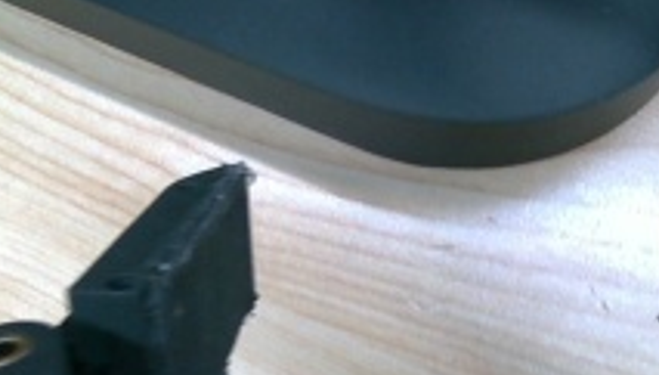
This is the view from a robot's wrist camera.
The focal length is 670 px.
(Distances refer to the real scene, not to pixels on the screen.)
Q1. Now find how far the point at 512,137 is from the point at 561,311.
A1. 45 millimeters

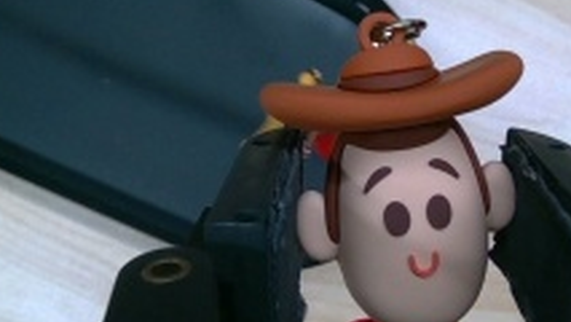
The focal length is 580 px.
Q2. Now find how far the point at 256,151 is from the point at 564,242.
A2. 49 millimeters

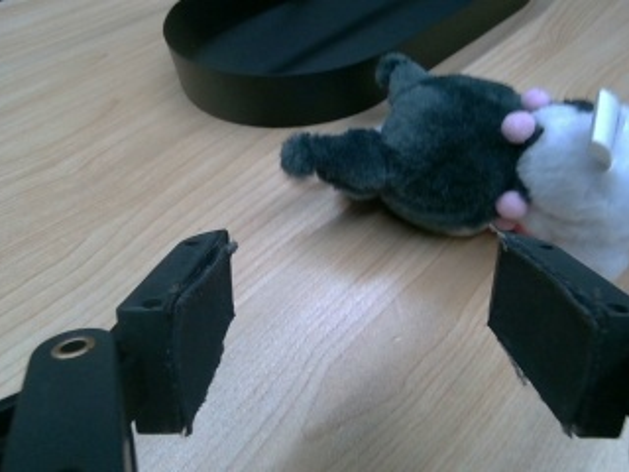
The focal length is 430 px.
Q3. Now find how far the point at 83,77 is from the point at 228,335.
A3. 228 millimeters

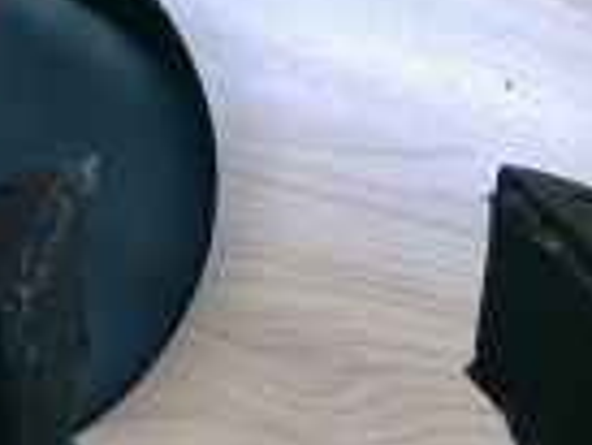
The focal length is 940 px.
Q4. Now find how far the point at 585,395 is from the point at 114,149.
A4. 197 millimeters

